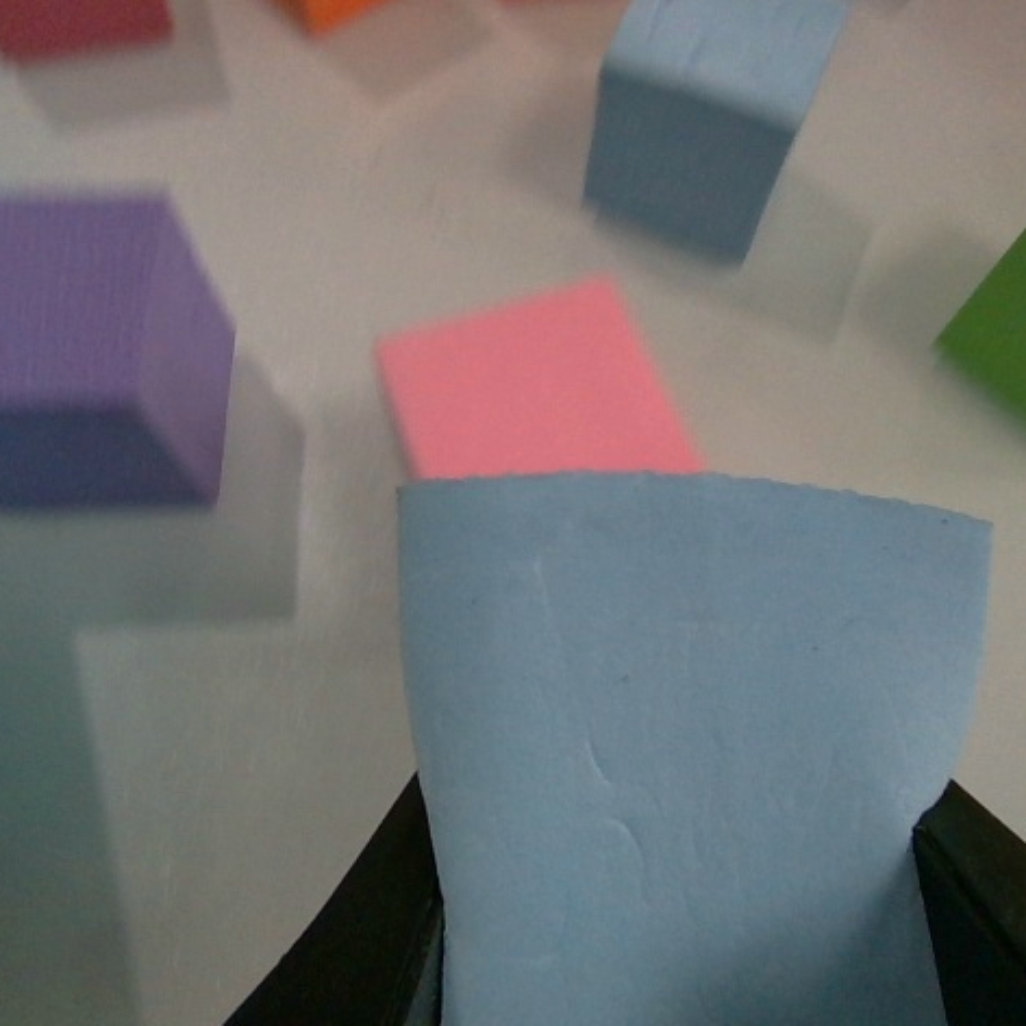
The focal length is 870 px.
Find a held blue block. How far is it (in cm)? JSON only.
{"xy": [677, 733], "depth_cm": 7.6}
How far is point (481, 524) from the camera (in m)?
0.077
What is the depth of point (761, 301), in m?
0.287
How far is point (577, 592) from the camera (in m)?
0.076
